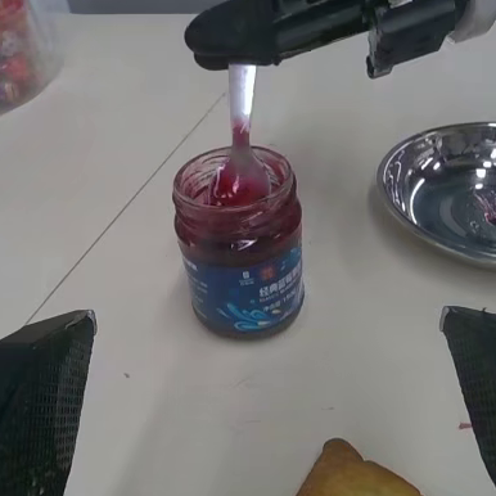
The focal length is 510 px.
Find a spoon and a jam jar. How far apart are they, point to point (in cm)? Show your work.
Spoon: at (242, 184), depth ≈ 22.3 cm
Jam jar: at (242, 251), depth ≈ 21.9 cm
Difference across the image ≈ 3.0 cm
Depth difference = 22.3 − 21.9 = 0.4 cm
Distance = √(difference across the image² + depth difference²) = √(3.0² + 0.4²) = 3.0 cm
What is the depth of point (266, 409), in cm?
23.5
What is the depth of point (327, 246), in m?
0.32
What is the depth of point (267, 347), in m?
0.26
